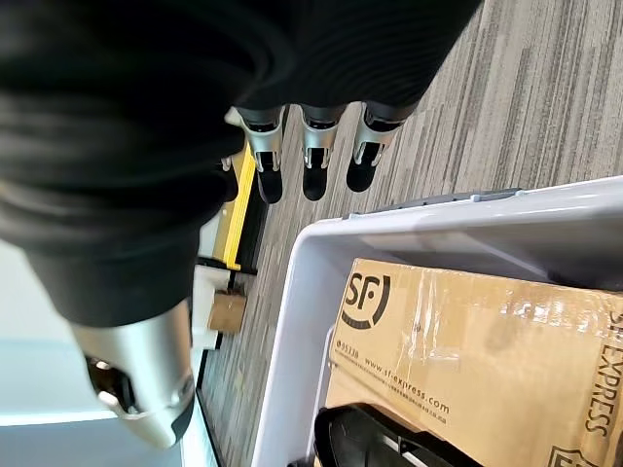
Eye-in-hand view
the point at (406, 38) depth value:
0.07 meters
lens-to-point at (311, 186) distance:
0.19 meters
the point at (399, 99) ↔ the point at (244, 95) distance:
0.05 meters
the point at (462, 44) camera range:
0.89 meters
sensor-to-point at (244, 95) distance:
0.06 meters
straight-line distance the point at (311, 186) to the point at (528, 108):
0.84 meters
